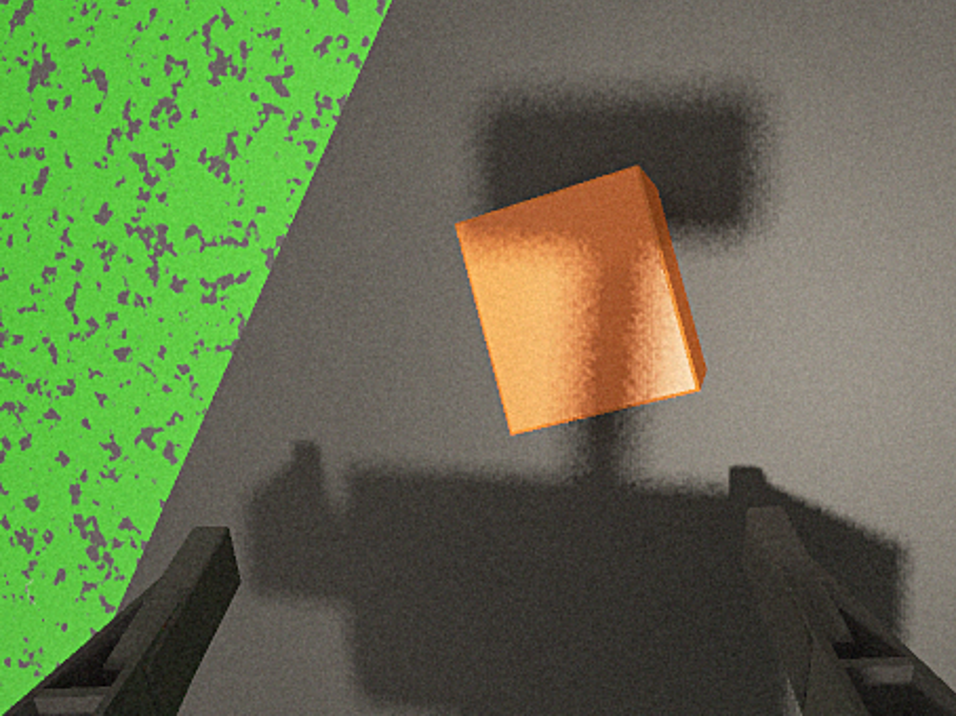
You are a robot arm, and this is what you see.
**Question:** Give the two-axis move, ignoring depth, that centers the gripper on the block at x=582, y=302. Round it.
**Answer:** Right by 2 centimeters, then up by 5 centimeters

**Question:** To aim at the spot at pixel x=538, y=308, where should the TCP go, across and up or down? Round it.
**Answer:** Right by 1 centimeter, then up by 5 centimeters

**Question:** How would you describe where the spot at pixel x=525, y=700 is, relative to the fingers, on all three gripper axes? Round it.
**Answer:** Right by 1 centimeter, then down by 6 centimeters, then forward by 2 centimeters

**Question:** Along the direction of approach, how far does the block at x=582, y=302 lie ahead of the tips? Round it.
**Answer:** 1 centimeter

